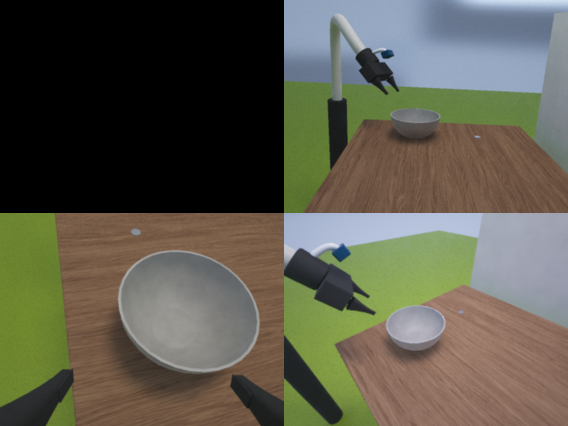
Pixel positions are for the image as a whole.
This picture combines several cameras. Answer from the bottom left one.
In camera coordinates, the coin located at (135, 232) has a depth of 398 millimeters.
The point at (210, 328) appears at a camera distance of 291 millimeters.
The picture puts the point at (25, 318) at a depth of 1042 millimeters.
